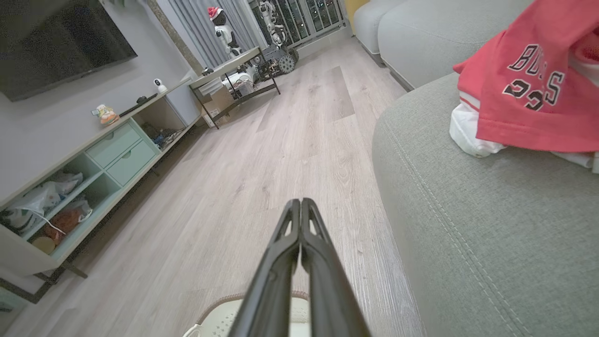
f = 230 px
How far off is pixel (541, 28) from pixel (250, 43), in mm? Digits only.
3724
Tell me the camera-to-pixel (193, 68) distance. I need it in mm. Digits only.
2686
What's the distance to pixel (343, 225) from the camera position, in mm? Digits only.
732
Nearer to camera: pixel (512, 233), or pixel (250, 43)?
pixel (512, 233)
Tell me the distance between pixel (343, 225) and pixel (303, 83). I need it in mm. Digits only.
1866
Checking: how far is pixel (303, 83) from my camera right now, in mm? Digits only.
2293
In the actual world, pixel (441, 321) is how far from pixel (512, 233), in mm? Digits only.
106
